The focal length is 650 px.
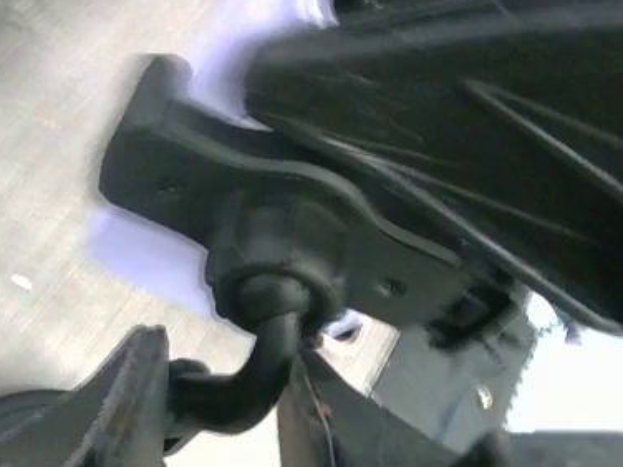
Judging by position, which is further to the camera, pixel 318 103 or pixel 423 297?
pixel 423 297

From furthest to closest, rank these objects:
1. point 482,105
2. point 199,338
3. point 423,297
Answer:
point 199,338 > point 423,297 > point 482,105

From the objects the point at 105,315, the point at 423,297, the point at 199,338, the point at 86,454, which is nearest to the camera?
the point at 86,454

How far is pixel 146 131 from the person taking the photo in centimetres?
11.5

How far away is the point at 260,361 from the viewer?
11.9cm

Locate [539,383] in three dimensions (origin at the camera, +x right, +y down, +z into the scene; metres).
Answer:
(0.161, 0.108, 0.481)

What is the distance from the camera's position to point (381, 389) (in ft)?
1.30

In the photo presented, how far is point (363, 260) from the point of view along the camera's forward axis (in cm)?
13.5

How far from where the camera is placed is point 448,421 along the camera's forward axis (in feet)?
1.38

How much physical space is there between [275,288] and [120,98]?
0.25 m

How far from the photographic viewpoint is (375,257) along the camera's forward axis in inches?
5.26

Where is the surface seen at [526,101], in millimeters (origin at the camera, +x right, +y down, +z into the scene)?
(31, -19, 101)

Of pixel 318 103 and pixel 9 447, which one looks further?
pixel 318 103

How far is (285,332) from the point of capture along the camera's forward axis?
0.12 metres

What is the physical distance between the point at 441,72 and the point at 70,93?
27.0cm

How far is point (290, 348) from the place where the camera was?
0.12m

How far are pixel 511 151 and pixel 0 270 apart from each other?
0.809 ft

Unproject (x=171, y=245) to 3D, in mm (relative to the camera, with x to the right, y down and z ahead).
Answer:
(-34, 3, 155)

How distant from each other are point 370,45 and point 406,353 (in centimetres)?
33.6

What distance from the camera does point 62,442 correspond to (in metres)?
0.08

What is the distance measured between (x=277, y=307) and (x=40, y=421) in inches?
1.94

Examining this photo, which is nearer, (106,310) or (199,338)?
(106,310)

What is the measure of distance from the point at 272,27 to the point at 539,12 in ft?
0.13
